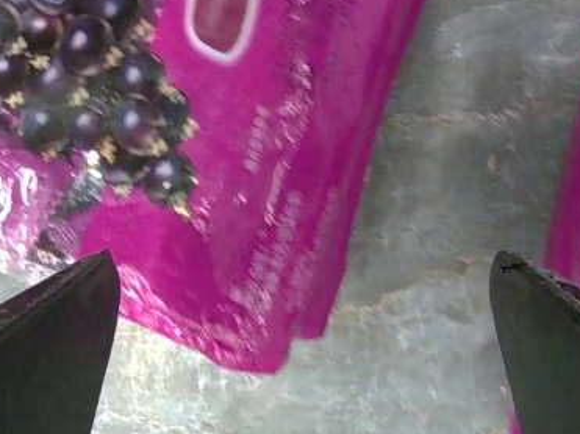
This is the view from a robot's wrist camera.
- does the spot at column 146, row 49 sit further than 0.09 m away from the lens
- yes
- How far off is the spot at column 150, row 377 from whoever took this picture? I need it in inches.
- About 9.6 in.
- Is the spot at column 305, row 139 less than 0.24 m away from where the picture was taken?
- yes
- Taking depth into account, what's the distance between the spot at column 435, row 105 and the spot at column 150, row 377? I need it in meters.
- Looks like 0.136 m.
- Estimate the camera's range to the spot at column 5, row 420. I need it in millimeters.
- The depth is 96 mm.
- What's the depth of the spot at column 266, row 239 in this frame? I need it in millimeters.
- Its depth is about 164 mm.
